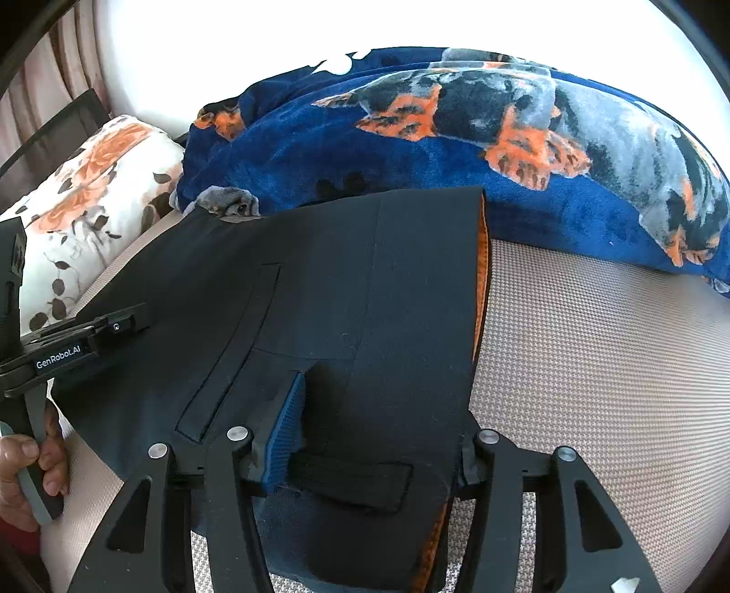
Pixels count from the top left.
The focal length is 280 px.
the point at (183, 278) minus the point at (513, 91) depth: 7.4cm
closest between the point at (565, 417) and the point at (203, 366): the point at (565, 417)
distance from the point at (183, 278) to the point at (546, 188): 26.8cm
the point at (570, 211) z distance from camera: 13.2cm
the point at (546, 188) distance from viewpoint: 13.1cm
